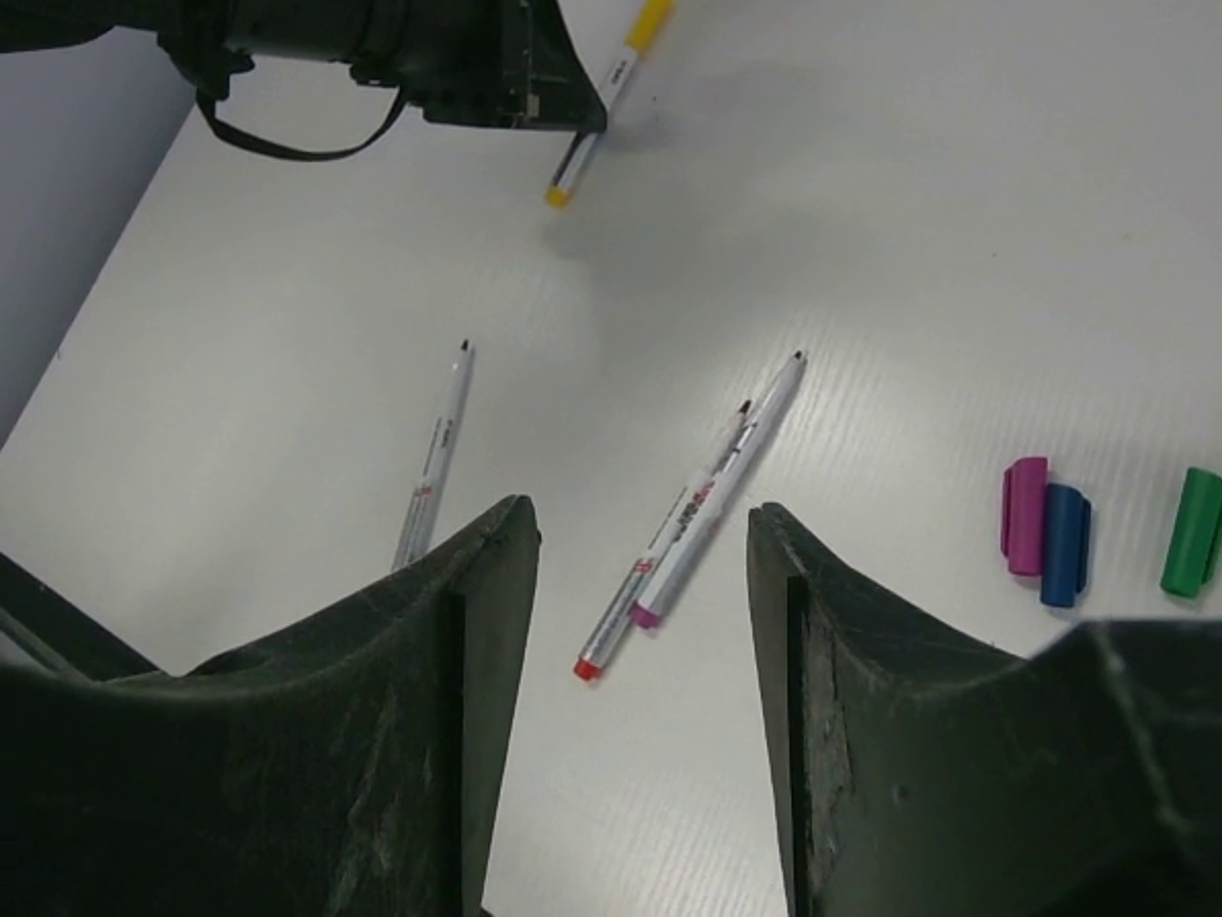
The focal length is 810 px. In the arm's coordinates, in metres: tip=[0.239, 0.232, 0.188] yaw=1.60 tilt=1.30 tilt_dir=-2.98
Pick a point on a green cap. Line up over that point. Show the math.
Green cap: at (1204, 495)
Spot straight below the gripper: (866, 630)
Error right in the picture ≈ 0.114 m
Error up in the picture ≈ 0.035 m
Picture right, in the arm's axes = (cos(yaw), sin(yaw)) = (cos(1.60), sin(1.60)) = (-0.029, 1.000)
Picture up, in the arm's axes = (-sin(yaw), cos(yaw)) = (-1.000, -0.029)
Move = error right × picture right + error up × picture up = 0.114 × (-0.029, 1.000) + 0.035 × (-1.000, -0.029) = (-0.038, 0.113) m
Goal = tip + move = (0.239, 0.232) + (-0.038, 0.113) = (0.201, 0.345) m
Distance to move = √((-0.038)² + 0.113²) = 0.119 m
Already lined up (within 0.02 m)? 0.119 ≥ 0.02, so no
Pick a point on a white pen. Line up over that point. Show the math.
White pen: at (659, 593)
Spot straight below the gripper: (866, 630)
Error right in the picture ≈ -0.081 m
Error up in the picture ≈ 0.017 m
Picture right, in the arm's axes = (cos(yaw), sin(yaw)) = (cos(1.60), sin(1.60)) = (-0.029, 1.000)
Picture up, in the arm's axes = (-sin(yaw), cos(yaw)) = (-1.000, -0.029)
Move = error right × picture right + error up × picture up = -0.081 × (-0.029, 1.000) + 0.017 × (-1.000, -0.029) = (-0.015, -0.081) m
Goal = tip + move = (0.239, 0.232) + (-0.015, -0.081) = (0.224, 0.151) m
Distance to move = √((-0.015)² + (-0.081)²) = 0.082 m
Already lined up (within 0.02 m)? 0.082 ≥ 0.02, so no
